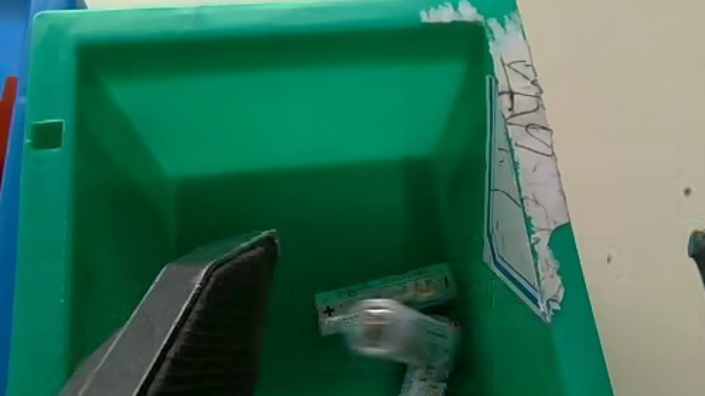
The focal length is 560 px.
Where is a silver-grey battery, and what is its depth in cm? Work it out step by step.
Position in the image: (390, 330)
Edges: (351, 322), (454, 343)
Span in pixels = sqrt((454 - 351)^2 + (343 - 322)^2) = 105 px
Actual span: about 3.5 cm
Distance = focal length * actual span / span in pixels = 560 * 3.5 / 105 = 18.7 cm
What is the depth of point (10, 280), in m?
0.13
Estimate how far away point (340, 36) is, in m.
0.15
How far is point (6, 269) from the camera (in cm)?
13.4
